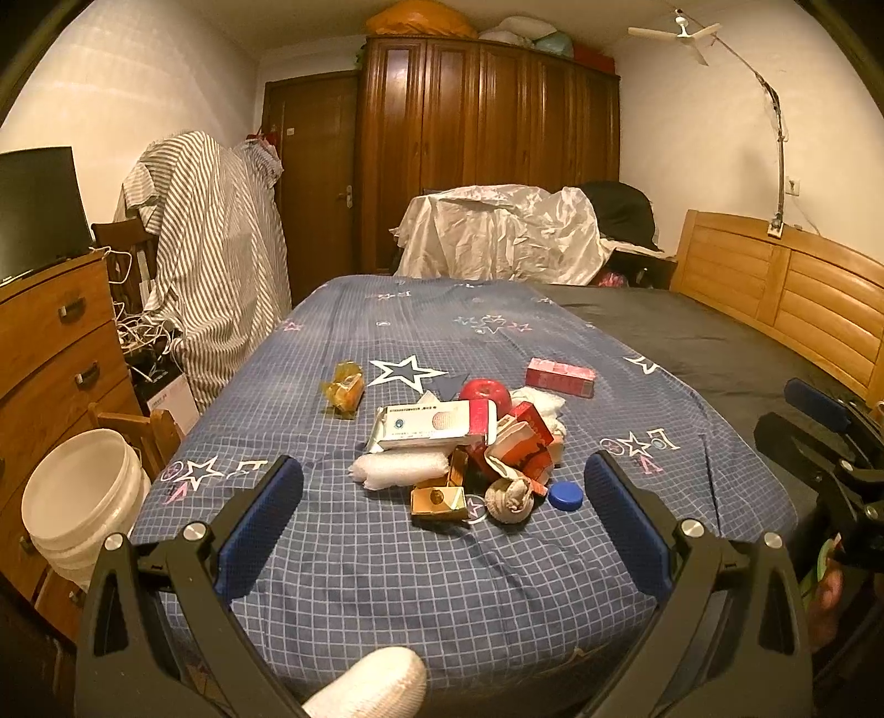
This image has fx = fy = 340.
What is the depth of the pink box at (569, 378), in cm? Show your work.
Actual size: about 13.0 cm
Edges: (525, 370), (594, 384)
Size in pixels = sqrt((594 - 525)^2 + (384 - 370)^2) = 70 px
Depth = focal length * actual size / size in pixels = 340 * 13.0 / 70 = 63.1 cm
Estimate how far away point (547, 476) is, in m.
0.367
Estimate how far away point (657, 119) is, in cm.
147.8
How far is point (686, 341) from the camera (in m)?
0.900
